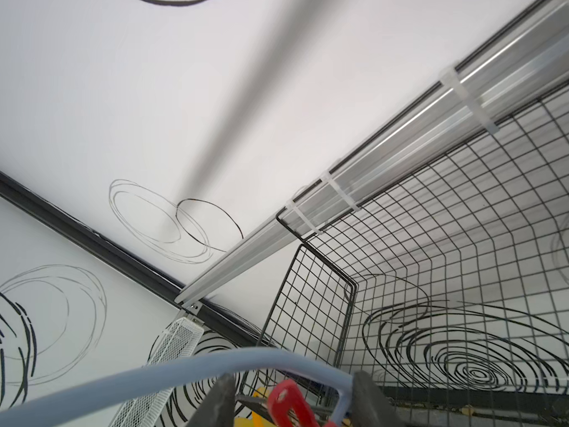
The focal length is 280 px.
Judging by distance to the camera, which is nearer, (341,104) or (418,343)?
(341,104)

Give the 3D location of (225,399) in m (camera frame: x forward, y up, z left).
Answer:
(0.078, -0.048, 0.016)

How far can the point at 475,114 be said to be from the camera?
0.162m

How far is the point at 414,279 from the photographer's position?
0.353 meters

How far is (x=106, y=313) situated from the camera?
1.939ft

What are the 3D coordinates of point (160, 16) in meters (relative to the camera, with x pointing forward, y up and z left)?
(0.225, 0.143, 0.097)

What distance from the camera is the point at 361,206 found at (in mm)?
248

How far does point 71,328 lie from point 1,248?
0.191 m

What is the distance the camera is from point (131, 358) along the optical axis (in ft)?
1.917

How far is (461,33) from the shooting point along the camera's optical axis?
0.165 meters

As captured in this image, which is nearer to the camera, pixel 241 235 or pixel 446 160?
pixel 446 160

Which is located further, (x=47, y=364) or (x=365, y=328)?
(x=47, y=364)

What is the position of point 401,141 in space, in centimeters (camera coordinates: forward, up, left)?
(19.2, 4.7, -8.2)

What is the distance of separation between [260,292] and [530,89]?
1.564ft

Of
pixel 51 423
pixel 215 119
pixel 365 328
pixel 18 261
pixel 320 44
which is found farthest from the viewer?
pixel 18 261

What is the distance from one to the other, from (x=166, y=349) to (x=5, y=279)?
12.41 inches

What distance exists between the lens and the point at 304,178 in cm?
29.3

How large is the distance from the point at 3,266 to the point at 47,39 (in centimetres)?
46.6

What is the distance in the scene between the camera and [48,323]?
0.541m

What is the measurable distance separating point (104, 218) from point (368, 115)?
0.530 meters

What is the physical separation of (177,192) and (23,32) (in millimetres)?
207

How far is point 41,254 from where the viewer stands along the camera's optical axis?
0.574 metres

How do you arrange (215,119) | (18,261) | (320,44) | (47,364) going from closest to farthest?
(320,44) → (215,119) → (47,364) → (18,261)
